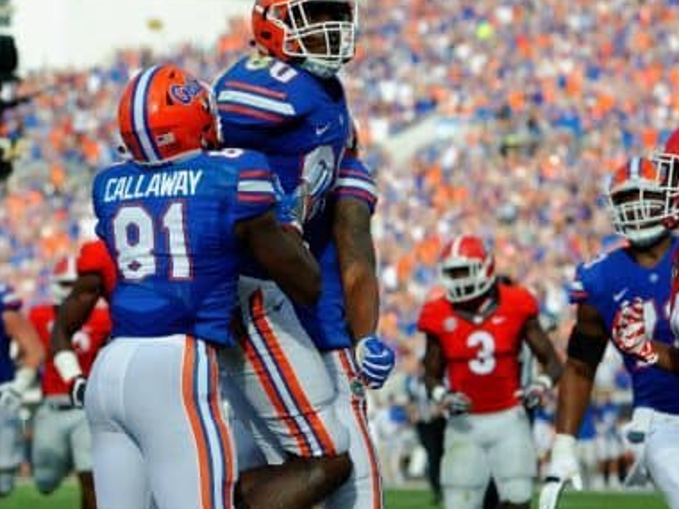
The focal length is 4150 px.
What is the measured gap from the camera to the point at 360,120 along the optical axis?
204ft

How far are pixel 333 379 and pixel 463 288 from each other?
33.8 ft

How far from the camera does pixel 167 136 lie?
13.1 meters

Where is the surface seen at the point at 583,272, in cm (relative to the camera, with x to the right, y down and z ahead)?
(106, 8, 1809)

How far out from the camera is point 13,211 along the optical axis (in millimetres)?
62031

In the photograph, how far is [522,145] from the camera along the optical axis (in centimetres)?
5644

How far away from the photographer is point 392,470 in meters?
46.0

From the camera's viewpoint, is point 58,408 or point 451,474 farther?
point 58,408

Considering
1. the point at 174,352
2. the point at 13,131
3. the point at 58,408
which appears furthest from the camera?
the point at 13,131

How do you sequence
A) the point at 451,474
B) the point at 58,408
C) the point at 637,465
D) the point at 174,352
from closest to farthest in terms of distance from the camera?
the point at 174,352
the point at 637,465
the point at 451,474
the point at 58,408

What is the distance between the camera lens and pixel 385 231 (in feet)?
177

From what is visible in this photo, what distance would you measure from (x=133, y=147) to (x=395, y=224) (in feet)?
134

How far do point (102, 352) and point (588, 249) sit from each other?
3510 centimetres

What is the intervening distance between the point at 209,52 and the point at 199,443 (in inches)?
2417

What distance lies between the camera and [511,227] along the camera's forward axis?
51283 mm

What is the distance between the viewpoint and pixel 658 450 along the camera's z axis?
1762cm

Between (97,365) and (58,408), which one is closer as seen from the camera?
(97,365)

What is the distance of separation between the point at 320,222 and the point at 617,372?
94.8ft

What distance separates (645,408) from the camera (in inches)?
709

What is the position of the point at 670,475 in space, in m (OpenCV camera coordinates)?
(1.37, 0.92, 17.23)

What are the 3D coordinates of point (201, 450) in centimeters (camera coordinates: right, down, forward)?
(-43, 61, 1282)

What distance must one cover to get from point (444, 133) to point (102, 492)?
154 feet

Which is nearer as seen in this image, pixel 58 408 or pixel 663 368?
pixel 663 368
